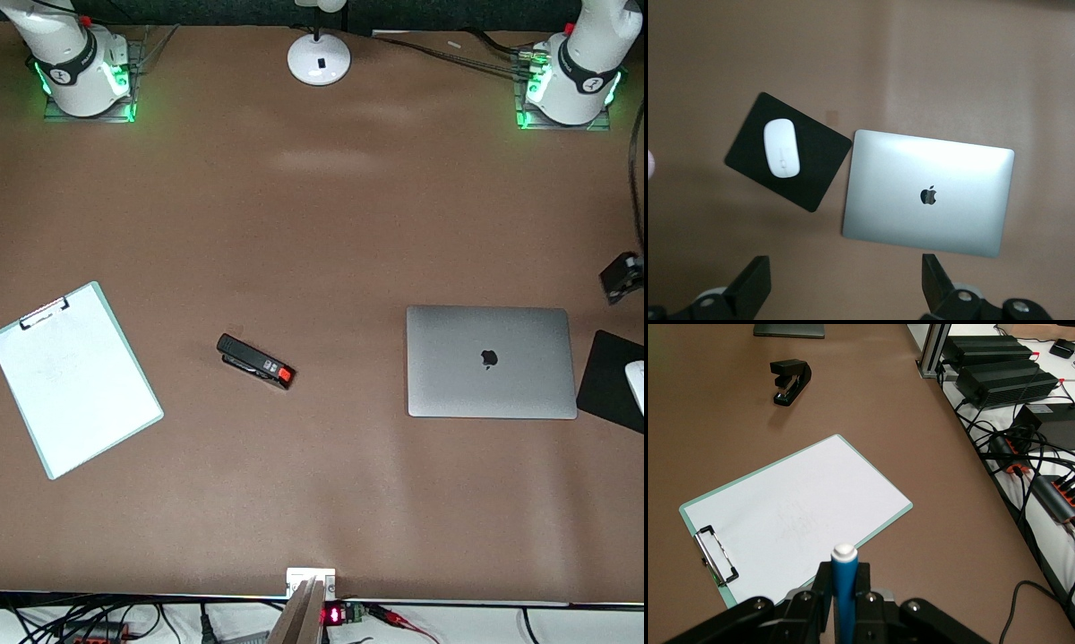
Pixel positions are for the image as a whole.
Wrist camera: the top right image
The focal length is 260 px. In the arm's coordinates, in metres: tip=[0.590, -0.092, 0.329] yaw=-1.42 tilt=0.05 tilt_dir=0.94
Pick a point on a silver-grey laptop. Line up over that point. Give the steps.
Silver-grey laptop: pixel (928, 192)
Going straight down, the gripper lands at: (864, 186)
Gap right in the picture ≈ 0.121 m
Gap up in the picture ≈ -0.015 m
Picture right, in the arm's axes = (cos(yaw), sin(yaw)) = (cos(-1.42), sin(-1.42)) = (0.150, -0.989)
Picture up, in the arm's axes = (-sin(yaw), cos(yaw)) = (0.989, 0.150)
Move = gap right × picture right + gap up × picture up = 0.121 × (0.150, -0.989) + (-0.015) × (0.989, 0.150) = (0.003, -0.122) m
Target = tip + move = (0.590, -0.092) + (0.003, -0.122) = (0.593, -0.214) m
Distance to move = √(0.003² + (-0.122)²) = 0.122 m
Lined up before moving (within 0.02 m)? 0.122 ≥ 0.02, so no
